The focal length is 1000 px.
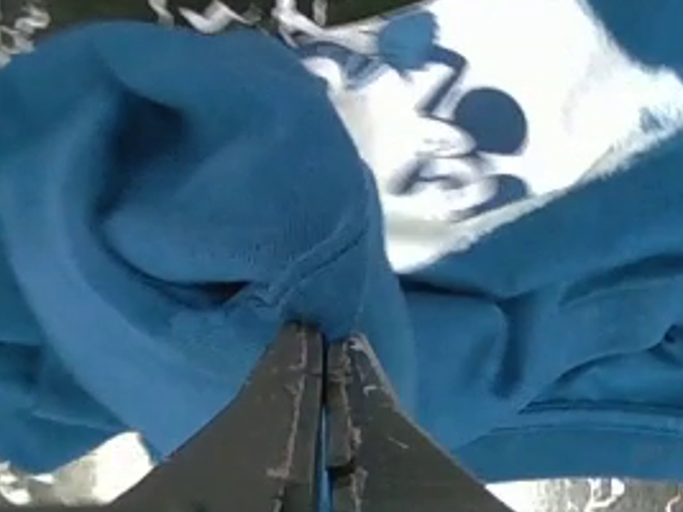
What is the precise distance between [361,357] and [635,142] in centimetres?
20.3

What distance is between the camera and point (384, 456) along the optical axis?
0.095 metres

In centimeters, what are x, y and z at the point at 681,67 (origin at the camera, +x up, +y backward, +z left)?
(5.7, -29.8, -10.2)

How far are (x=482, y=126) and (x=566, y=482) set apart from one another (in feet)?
0.450

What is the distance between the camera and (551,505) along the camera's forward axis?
14.17 inches

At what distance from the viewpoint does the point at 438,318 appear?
324mm

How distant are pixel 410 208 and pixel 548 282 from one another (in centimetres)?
5.5

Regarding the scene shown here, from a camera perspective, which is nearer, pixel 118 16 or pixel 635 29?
pixel 635 29

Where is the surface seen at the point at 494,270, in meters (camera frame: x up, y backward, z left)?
(-0.004, -0.323, -0.049)

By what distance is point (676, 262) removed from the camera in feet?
1.093

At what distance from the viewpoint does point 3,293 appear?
302mm

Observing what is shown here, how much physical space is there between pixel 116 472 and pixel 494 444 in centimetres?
13.5

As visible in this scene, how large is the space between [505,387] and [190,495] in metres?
0.256

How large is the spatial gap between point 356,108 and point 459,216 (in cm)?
4.6

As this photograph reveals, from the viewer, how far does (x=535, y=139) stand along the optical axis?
306 mm

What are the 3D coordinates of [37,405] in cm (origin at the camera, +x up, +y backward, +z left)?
(-4.7, -31.6, 9.6)

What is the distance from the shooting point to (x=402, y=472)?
9.1 cm

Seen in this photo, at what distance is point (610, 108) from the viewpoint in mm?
304

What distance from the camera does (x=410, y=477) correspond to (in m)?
0.090
